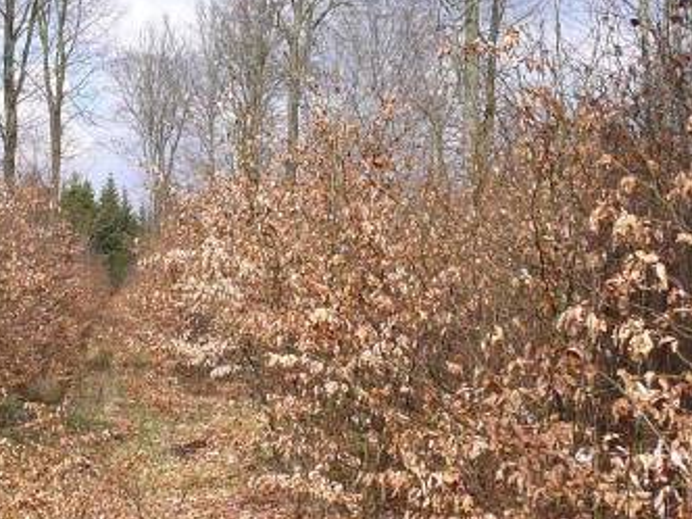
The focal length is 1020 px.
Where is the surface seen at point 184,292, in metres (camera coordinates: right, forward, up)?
(-1.69, 10.56, -0.35)

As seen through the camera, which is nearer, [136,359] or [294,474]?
[294,474]

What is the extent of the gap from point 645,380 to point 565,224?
94 centimetres

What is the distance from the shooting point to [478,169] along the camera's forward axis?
19.4ft

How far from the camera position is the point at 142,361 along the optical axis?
54.7 ft

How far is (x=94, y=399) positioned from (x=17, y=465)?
7781 mm

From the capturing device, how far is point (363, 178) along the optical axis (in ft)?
19.8

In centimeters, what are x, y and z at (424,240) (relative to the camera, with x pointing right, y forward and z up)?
(41, 558, 10)

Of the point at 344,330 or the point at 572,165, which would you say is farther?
the point at 344,330

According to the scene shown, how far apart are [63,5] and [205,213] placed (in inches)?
707

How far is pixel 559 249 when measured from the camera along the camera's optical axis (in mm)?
4099

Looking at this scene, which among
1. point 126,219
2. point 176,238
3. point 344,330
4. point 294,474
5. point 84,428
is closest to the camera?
point 344,330

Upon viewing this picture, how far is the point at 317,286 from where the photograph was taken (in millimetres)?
5495

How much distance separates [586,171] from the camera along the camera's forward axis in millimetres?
4296

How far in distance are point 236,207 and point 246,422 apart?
10.6ft

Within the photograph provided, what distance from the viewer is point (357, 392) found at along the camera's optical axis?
18.0 feet

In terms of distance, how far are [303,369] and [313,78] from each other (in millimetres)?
2359

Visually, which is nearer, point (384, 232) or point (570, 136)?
point (570, 136)

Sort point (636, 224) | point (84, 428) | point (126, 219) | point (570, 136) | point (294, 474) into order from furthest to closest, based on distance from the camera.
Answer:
point (126, 219)
point (84, 428)
point (294, 474)
point (570, 136)
point (636, 224)

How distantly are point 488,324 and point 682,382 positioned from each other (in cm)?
153

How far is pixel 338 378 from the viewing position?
19.9ft

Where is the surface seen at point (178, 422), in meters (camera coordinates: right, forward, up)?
(-2.16, 12.98, -2.09)

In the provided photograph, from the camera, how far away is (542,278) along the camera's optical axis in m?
4.13
